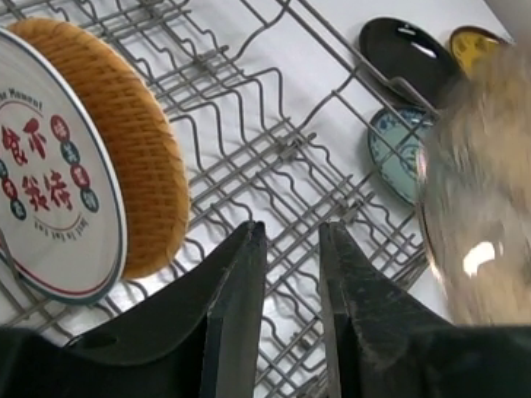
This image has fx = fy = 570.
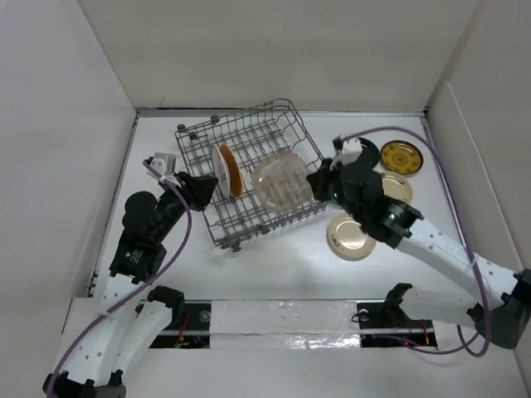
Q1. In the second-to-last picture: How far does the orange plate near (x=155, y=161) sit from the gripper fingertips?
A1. 185mm.

